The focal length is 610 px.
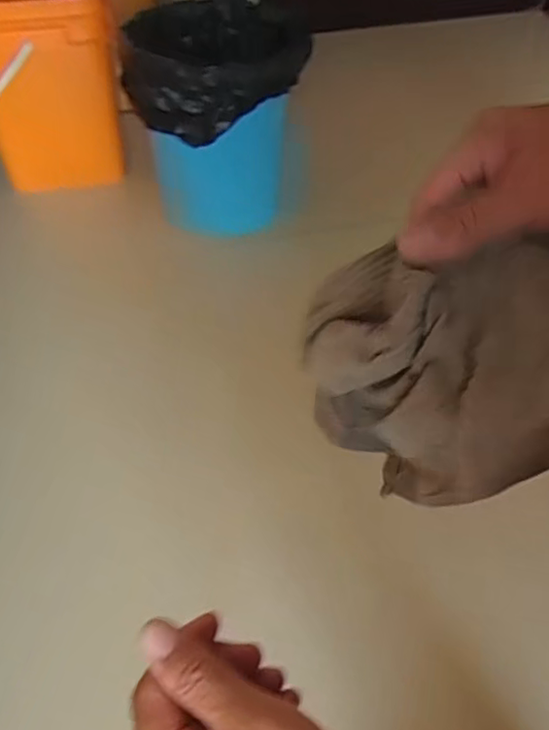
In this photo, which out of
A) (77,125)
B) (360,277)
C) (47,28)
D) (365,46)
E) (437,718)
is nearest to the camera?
(360,277)

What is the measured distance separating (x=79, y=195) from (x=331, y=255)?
0.448 m

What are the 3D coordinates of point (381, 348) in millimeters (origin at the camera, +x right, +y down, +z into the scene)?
(59, -9, 339)

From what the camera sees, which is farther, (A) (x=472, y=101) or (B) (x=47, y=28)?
(A) (x=472, y=101)

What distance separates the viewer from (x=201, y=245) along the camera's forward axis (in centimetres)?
102.2

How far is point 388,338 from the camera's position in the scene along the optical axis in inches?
13.16

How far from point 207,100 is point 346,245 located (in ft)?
1.103

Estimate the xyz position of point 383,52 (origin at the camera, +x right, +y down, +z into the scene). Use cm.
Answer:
(26.6, -76.5, 150.3)

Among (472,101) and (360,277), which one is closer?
(360,277)

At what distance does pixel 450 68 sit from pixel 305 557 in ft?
4.144

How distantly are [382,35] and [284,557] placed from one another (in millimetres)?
1259

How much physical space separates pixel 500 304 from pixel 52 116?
0.859 metres

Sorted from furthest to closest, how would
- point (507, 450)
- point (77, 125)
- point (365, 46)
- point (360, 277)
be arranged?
point (365, 46) > point (77, 125) > point (360, 277) > point (507, 450)

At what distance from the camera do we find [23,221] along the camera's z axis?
3.271 feet

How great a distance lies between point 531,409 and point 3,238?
2.998 feet

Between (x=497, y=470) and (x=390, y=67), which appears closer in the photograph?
(x=497, y=470)

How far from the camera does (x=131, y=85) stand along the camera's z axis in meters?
0.805

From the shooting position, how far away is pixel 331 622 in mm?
780

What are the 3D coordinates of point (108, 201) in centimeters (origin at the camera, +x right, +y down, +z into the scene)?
(-29.0, -28.6, 105.8)

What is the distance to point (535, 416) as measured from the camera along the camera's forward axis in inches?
11.49

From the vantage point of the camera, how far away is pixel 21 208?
1007 millimetres

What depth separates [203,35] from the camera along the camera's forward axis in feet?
3.020

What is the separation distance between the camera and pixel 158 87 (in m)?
0.791
